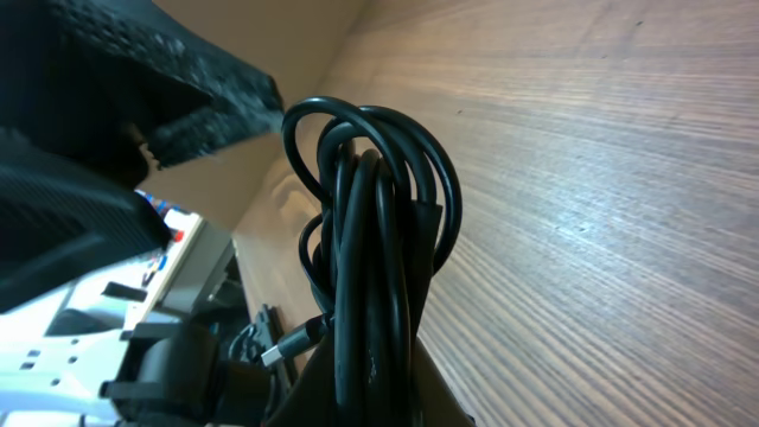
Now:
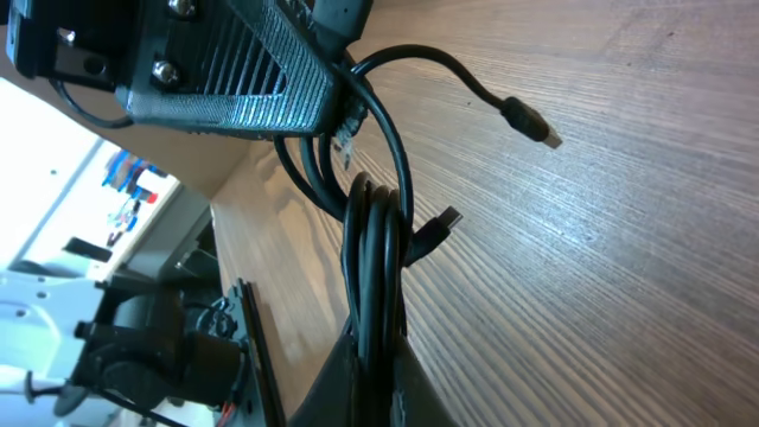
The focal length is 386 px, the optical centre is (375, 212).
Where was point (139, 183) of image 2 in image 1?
[165, 222]
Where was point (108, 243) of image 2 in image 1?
[143, 284]
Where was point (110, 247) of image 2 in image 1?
[145, 287]
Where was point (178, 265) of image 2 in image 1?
[210, 297]
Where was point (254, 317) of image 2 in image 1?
[280, 338]
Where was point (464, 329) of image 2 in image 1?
[475, 330]
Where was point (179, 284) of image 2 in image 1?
[212, 315]
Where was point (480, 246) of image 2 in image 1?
[483, 248]
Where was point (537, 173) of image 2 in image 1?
[529, 172]
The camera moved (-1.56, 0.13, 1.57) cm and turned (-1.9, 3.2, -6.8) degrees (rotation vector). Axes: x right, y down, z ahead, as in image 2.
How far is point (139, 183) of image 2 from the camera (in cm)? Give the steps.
In image 1: (165, 222)
Lens distortion: small
Without the rotation = (165, 222) rotated by (1.9, -3.2, 6.8) degrees = (137, 182)
Parallax in x = 137 − 139 = -2 px, too small to triangulate
Depth by eye ≈ 179.5 cm
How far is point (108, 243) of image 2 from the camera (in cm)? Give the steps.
In image 1: (143, 284)
Lens distortion: small
Without the rotation = (143, 284) rotated by (1.9, -3.2, 6.8) degrees = (107, 243)
Parallax in x = 107 − 108 = -1 px, too small to triangulate
Depth by eye ≈ 191.6 cm
